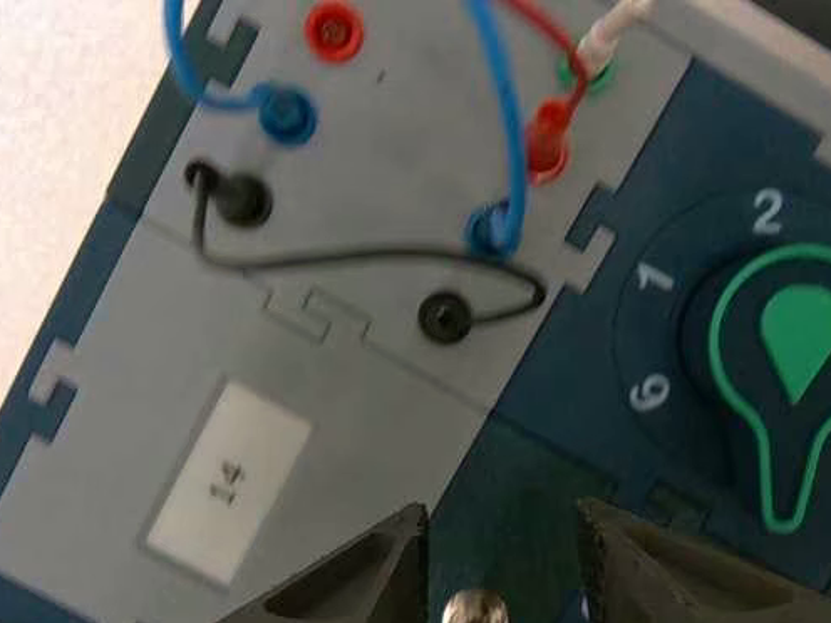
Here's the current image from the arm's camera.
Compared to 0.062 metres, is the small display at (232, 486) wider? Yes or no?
No

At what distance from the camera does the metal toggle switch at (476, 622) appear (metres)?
0.190 metres

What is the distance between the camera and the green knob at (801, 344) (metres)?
0.161 metres

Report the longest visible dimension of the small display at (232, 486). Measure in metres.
0.049 metres

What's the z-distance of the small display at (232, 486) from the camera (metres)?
0.187 metres

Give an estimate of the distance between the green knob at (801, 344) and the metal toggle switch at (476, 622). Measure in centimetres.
10.4 centimetres

